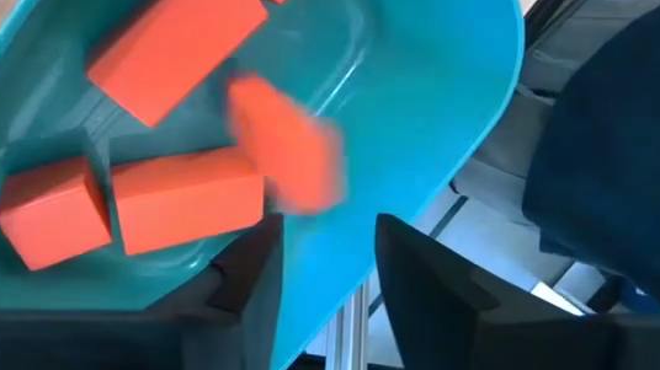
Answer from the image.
If this photo were mirrored horizontally, would the red-orange block at (x=52, y=212) appear to the left or right of the red block at (x=189, y=196)?
right
In a mirror-image copy of this photo, is the red block at (x=189, y=196) to the left or right of the red-orange block at (x=52, y=212)?
left
